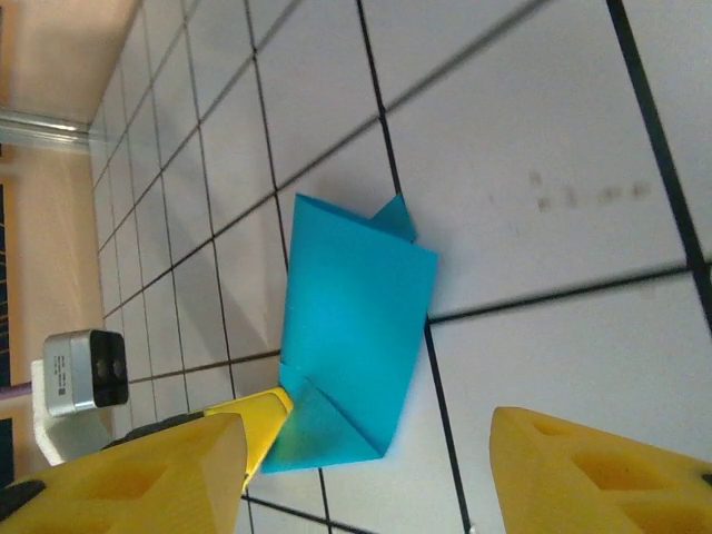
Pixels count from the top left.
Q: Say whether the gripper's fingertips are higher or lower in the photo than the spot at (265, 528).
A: higher
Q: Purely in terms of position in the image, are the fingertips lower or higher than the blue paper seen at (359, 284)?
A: lower
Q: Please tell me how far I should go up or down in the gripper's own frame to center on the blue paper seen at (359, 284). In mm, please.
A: 26 mm down
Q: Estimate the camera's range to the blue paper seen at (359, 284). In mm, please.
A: about 208 mm
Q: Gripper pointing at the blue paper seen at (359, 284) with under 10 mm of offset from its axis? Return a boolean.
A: false
